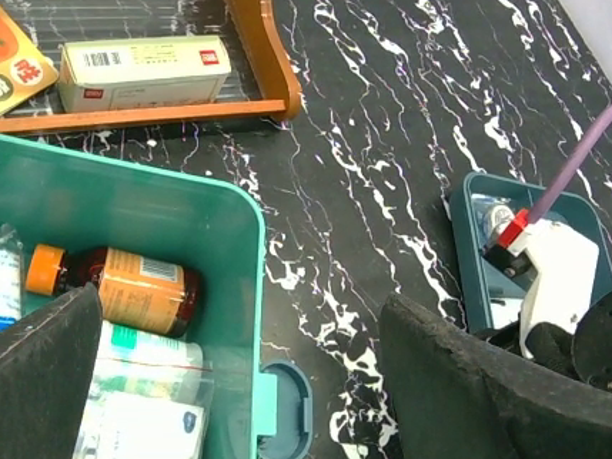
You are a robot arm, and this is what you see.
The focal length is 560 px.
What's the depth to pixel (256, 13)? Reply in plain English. The range from the camera to pixel (256, 13) is 46.9 centimeters.
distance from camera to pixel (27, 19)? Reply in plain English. Looking through the camera, pixel (27, 19) is about 41.4 centimeters away.
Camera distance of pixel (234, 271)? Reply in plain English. The estimated depth of pixel (234, 271) from the camera is 29.5 centimeters.
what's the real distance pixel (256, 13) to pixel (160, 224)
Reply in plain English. The direct distance between pixel (256, 13) and pixel (160, 224) works out to 24.4 centimeters.
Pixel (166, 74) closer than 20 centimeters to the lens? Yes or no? no
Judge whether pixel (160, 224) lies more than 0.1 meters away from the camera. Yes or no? yes
